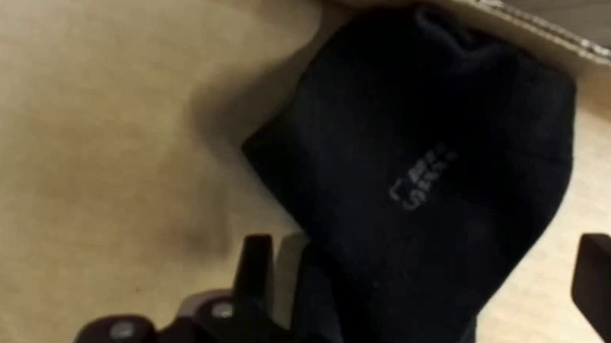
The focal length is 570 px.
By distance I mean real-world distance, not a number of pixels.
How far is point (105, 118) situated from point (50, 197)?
0.092 feet

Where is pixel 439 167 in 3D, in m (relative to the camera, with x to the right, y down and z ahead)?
(0.036, -0.001, 0.153)

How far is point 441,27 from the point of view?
14.0 cm

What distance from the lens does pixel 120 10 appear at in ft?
0.511

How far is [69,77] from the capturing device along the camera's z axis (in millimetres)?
158

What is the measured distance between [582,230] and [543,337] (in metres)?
0.038

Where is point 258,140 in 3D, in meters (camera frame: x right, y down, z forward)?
(-0.012, -0.008, 0.153)

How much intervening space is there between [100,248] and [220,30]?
0.072m

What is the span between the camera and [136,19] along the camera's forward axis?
6.16 inches

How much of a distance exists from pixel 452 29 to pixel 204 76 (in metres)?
0.068

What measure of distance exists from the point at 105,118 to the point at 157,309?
5.9 cm

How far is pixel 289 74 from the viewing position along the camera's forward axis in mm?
162

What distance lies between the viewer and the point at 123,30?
0.157 m

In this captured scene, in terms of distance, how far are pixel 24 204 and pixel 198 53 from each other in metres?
0.066

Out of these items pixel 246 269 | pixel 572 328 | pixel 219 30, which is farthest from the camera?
pixel 572 328

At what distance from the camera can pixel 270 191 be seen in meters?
0.168

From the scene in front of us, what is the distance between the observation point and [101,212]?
166 mm

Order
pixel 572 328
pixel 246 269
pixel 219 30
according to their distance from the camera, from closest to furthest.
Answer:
1. pixel 246 269
2. pixel 219 30
3. pixel 572 328

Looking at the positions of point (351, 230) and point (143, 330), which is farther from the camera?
point (351, 230)

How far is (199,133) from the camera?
0.163m

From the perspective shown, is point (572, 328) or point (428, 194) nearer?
point (428, 194)

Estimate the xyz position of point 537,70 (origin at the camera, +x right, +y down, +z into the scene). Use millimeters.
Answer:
(58, -25, 142)
